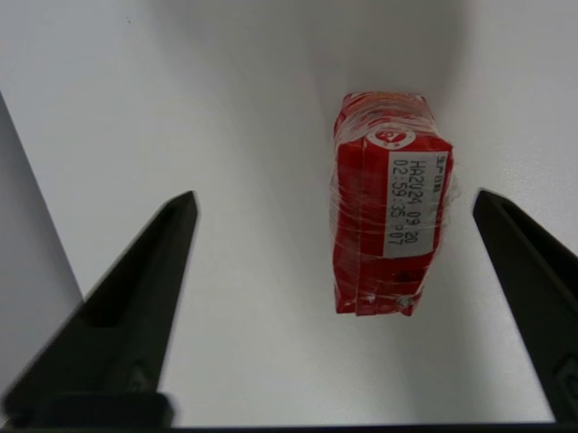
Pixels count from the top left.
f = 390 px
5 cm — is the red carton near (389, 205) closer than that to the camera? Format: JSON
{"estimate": false}

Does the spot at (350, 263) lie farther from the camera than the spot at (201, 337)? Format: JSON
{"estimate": false}

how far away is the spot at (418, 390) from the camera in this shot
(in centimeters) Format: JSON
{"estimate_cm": 21.8}

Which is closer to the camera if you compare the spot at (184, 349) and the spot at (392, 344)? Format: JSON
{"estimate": "spot at (392, 344)"}

